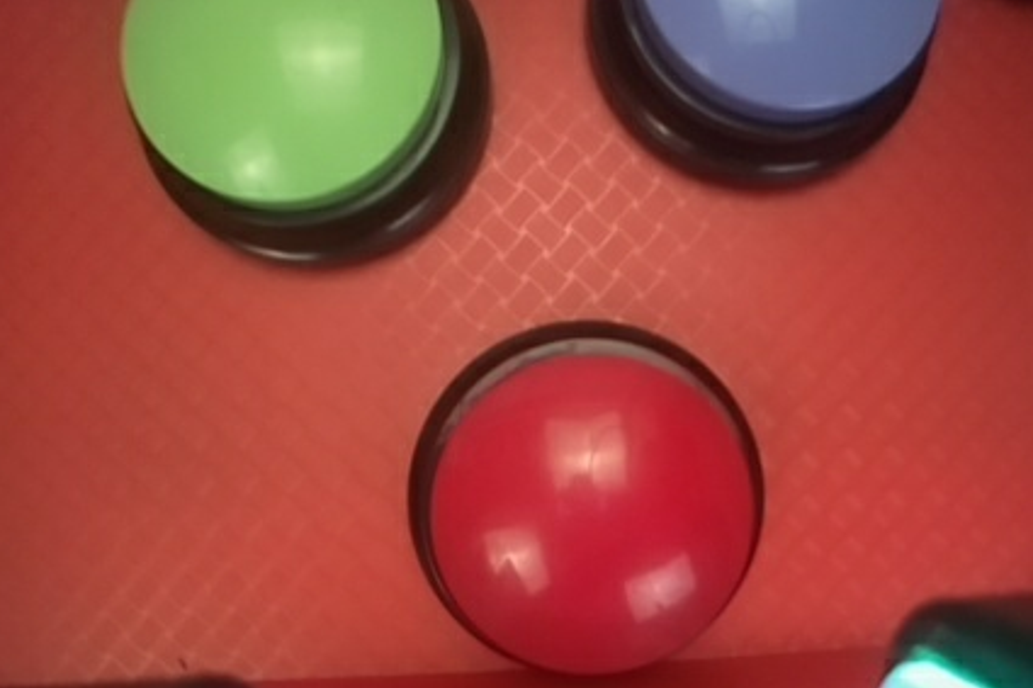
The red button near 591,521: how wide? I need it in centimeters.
7.4 cm
